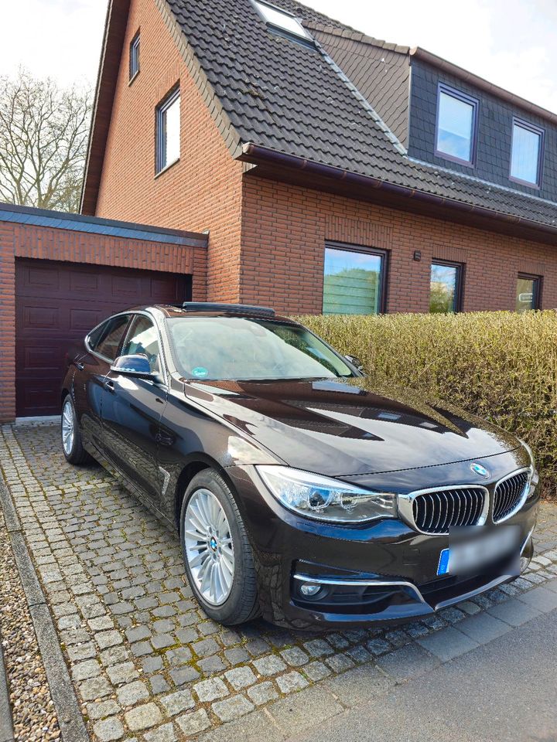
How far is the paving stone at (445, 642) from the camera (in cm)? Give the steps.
Edges: (419, 641), (479, 645)
Physical size: about 28.5 cm
Size in the image = sqrt((479 - 419)^2 + (645 - 641)^2) = 60 px
Focal length: about 510 px
Distance = focal length * physical size / size in the image = 510 * 28.5 / 60 = 242.2 cm
